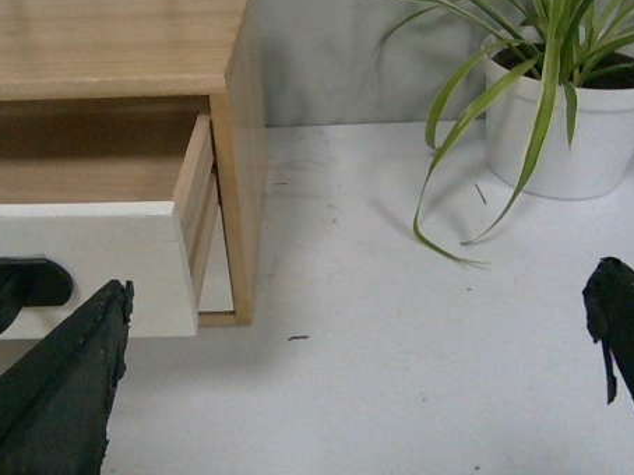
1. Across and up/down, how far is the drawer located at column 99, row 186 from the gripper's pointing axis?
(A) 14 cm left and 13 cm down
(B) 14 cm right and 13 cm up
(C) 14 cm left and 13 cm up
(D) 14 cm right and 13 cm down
(A) 14 cm left and 13 cm down
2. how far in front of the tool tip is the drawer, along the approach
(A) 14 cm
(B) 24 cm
(B) 24 cm
